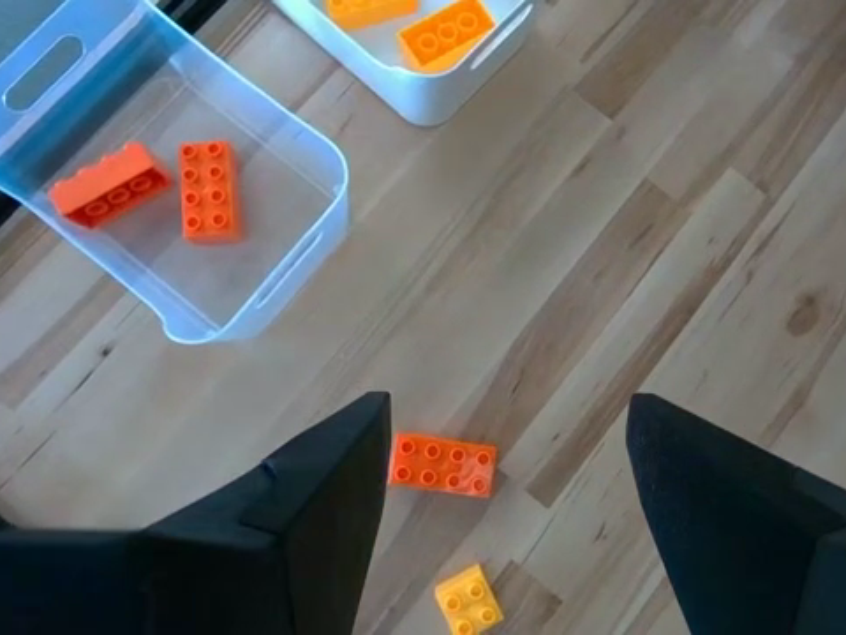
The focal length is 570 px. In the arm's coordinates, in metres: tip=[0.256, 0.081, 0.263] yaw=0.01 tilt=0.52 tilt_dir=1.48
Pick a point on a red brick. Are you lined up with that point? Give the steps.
Red brick: pixel (441, 463)
Spot straight below the gripper: (460, 423)
Offset right in the picture ≈ -0.012 m
Offset up in the picture ≈ -0.025 m
Picture right, in the arm's axes = (cos(yaw), sin(yaw)) = (cos(0.01), sin(0.01)) = (1.000, 0.010)
Picture up, in the arm's axes = (-sin(yaw), cos(yaw)) = (-0.010, 1.000)
Move = offset right · picture right + offset up · picture up = -0.012 · (1.000, 0.010) + (-0.025) · (-0.010, 1.000) = (-0.012, -0.025) m
New position = tip + move = (0.256, 0.081) + (-0.012, -0.025) = (0.244, 0.056) m
Distance to move = √((-0.012)² + (-0.025)²) = 0.028 m
Lined up (within 0.02 m)? 0.028 ≥ 0.02, so no
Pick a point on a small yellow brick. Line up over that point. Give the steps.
Small yellow brick: pixel (467, 598)
Spot straight below the gripper: (460, 423)
Offset right in the picture ≈ 0.004 m
Offset up in the picture ≈ -0.107 m
Picture right, in the arm's axes = (cos(yaw), sin(yaw)) = (cos(0.01), sin(0.01)) = (1.000, 0.010)
Picture up, in the arm's axes = (-sin(yaw), cos(yaw)) = (-0.010, 1.000)
Move = offset right · picture right + offset up · picture up = 0.004 · (1.000, 0.010) + (-0.107) · (-0.010, 1.000) = (0.005, -0.107) m
New position = tip + move = (0.256, 0.081) + (0.005, -0.107) = (0.261, -0.026) m
Distance to move = √(0.005² + (-0.107)²) = 0.107 m
Lined up before the move (within 0.02 m)? 0.107 ≥ 0.02, so no
